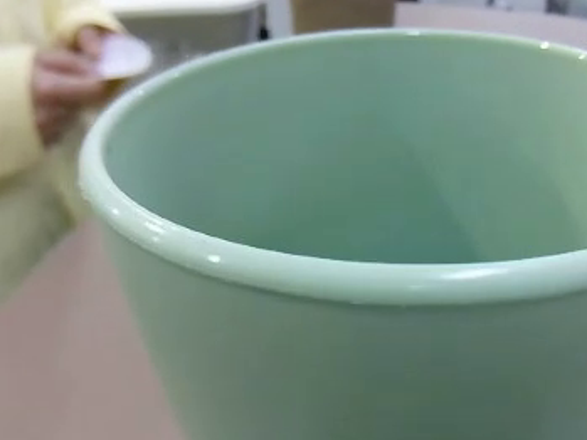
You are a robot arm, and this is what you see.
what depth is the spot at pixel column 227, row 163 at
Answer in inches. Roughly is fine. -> Roughly 4 inches
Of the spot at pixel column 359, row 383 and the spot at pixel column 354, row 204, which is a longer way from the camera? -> The spot at pixel column 354, row 204
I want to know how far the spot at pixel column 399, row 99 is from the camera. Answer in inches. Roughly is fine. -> Roughly 4 inches
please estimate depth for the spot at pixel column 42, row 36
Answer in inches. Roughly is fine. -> Roughly 23 inches
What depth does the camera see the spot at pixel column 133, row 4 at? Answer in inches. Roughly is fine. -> Roughly 46 inches
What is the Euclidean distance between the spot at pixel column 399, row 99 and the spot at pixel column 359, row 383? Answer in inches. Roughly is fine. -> Roughly 3 inches
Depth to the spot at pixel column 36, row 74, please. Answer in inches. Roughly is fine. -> Roughly 18 inches
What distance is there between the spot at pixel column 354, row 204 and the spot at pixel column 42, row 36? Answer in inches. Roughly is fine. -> Roughly 22 inches
